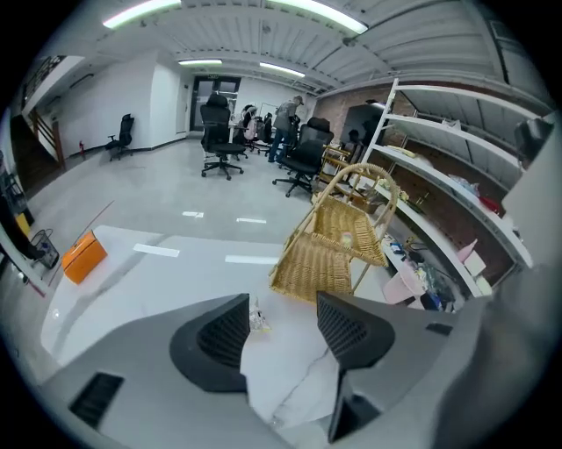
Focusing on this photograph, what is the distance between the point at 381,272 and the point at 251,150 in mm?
4422

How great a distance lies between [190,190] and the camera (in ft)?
4.466

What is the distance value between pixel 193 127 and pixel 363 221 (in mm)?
6604

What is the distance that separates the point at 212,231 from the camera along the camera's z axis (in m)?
1.009

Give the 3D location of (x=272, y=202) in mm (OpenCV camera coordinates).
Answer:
(-129, -307, 1597)

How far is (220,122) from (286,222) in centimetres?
185.0

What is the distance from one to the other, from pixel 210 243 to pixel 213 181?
161.0 cm

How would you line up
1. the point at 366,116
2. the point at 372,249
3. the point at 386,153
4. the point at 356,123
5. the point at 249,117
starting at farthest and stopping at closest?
1. the point at 249,117
2. the point at 356,123
3. the point at 366,116
4. the point at 386,153
5. the point at 372,249

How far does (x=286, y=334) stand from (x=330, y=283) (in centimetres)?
18.9

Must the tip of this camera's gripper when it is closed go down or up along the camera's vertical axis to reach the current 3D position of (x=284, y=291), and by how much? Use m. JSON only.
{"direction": "down", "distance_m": 0.093}

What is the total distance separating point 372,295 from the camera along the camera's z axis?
881mm

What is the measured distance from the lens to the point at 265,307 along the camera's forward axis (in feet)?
0.973

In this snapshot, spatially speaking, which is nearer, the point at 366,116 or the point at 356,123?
the point at 366,116

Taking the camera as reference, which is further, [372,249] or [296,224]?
[296,224]

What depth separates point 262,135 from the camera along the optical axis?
325.8cm

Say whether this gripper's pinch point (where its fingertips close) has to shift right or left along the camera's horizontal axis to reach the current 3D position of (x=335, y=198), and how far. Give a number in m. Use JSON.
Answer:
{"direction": "right", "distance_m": 0.135}

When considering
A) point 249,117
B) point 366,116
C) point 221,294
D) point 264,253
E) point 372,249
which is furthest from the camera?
point 249,117

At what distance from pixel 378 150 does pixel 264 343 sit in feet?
6.271

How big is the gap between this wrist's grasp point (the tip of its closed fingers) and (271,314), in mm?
242

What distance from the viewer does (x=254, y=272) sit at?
363 mm

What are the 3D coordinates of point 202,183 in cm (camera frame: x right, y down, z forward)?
(-106.3, -57.3, 153.5)

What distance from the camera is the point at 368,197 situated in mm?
1147

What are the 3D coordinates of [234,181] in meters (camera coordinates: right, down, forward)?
(-0.701, -0.671, 1.797)

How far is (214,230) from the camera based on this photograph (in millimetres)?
1022

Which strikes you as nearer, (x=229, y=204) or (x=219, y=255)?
(x=219, y=255)

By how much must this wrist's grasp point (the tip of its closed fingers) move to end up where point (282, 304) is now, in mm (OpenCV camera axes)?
(-10, 148, 202)

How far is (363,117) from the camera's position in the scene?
5.187ft
